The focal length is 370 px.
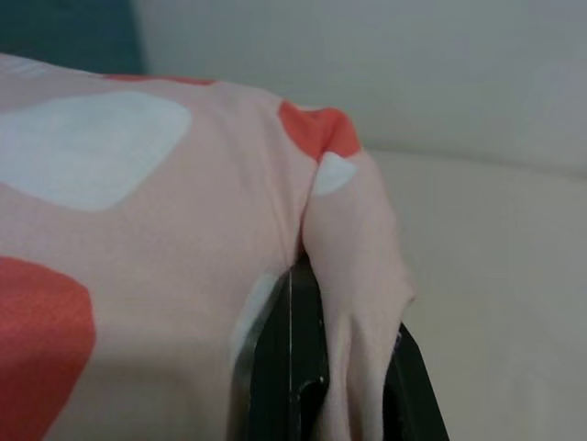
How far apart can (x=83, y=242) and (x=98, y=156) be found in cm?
2.5

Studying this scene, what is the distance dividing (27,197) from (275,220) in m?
0.06

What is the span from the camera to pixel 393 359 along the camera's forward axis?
0.215ft

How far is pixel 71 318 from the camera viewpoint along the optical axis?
0.07 m

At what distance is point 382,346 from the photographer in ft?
0.22

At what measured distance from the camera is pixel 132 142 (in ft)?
0.31

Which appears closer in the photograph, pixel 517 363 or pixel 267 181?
pixel 267 181

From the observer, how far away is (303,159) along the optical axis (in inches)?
4.66

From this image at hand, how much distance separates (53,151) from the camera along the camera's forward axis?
0.09m

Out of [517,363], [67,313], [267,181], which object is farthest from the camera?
[517,363]

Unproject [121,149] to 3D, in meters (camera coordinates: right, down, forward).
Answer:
(-0.044, -0.017, 0.092)

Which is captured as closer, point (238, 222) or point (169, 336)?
point (169, 336)

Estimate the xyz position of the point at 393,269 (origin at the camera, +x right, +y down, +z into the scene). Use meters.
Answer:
(0.022, 0.012, 0.082)

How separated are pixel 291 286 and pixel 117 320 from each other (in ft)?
0.12

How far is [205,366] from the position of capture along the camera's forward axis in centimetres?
7.5

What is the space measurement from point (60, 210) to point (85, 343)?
28 mm

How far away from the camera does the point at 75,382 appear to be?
0.207 ft

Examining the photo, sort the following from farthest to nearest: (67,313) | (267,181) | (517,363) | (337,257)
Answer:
(517,363) → (267,181) → (337,257) → (67,313)

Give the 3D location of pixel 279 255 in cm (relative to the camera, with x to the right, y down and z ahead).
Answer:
(-0.4, 1.1, 9.8)

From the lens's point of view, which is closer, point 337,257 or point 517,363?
point 337,257

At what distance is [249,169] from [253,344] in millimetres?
50

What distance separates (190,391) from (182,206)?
0.134 ft

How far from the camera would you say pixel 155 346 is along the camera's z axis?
7.0cm
